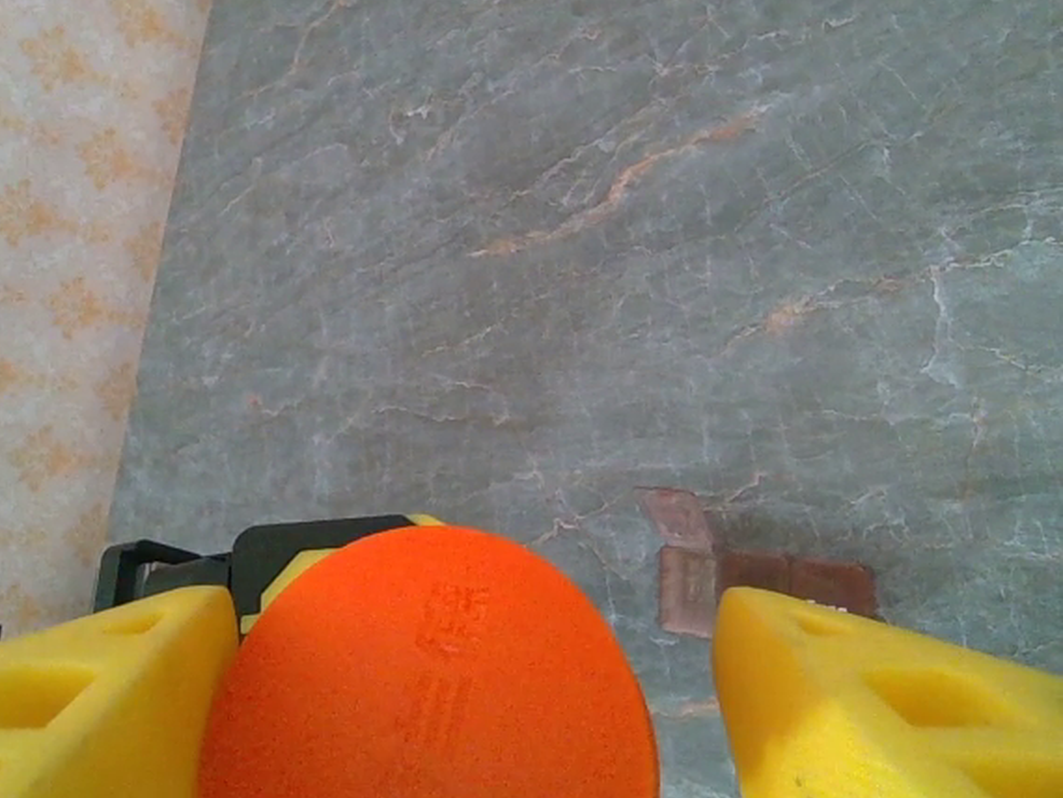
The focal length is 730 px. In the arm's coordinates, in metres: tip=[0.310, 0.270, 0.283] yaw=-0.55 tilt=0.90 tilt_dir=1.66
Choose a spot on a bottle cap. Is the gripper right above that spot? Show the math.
Bottle cap: pixel (418, 646)
Spot straight below the gripper: (476, 622)
Error right in the image ~ 0.006 m (measured in the arm's xy plane; from this camera angle, the point appears left of the landing spot)
Error up in the image ~ 0.000 m
Image right, in the arm's axes = (cos(yaw), sin(yaw)) = (cos(-0.55), sin(-0.55)) = (0.853, -0.523)
Image up, in the arm's axes = (-sin(yaw), cos(yaw)) = (0.523, 0.853)
Move = error right * image right + error up * image up = 0.006 * (0.853, -0.523) + 0.000 * (0.523, 0.853) = (0.005, -0.003) m
New position = tip + move = (0.310, 0.270) + (0.005, -0.003) = (0.315, 0.267) m
Distance to move = sqrt(0.005**2 + (-0.003)**2) = 0.006 m
Lined up (within 0.02 m)? 0.006 < 0.02, so yes
